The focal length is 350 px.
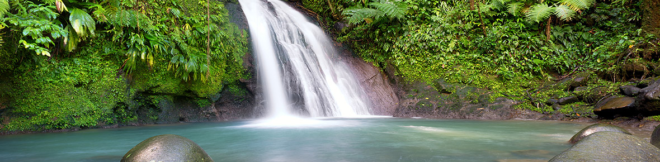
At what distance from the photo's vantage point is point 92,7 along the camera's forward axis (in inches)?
248

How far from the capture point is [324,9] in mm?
11914

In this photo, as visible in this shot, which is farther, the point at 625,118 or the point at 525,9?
the point at 525,9

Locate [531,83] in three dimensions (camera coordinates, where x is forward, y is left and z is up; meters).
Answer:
(8.59, -4.89, -0.06)

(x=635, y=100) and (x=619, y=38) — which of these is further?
(x=619, y=38)

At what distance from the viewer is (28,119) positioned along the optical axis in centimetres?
591

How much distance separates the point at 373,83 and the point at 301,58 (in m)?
2.21

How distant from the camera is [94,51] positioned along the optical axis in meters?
6.46

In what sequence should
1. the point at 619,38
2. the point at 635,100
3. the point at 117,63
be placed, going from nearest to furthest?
the point at 635,100
the point at 117,63
the point at 619,38

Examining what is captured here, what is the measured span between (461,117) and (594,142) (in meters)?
5.90

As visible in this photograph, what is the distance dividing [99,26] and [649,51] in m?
11.0

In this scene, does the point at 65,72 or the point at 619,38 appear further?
the point at 619,38

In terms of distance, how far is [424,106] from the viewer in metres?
9.01

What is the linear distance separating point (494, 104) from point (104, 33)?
8.34 meters

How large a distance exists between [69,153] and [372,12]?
7.14 meters

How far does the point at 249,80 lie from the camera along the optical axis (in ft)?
28.3

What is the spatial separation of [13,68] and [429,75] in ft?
28.4

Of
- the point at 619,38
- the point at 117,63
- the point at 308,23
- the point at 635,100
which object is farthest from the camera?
the point at 308,23

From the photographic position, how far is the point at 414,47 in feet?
31.7

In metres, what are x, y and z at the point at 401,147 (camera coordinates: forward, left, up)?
(4.10, -0.84, -0.78)

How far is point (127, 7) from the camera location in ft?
22.3

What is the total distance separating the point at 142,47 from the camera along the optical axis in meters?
6.56

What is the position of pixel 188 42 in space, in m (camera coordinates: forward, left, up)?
(7.34, 2.94, 0.81)
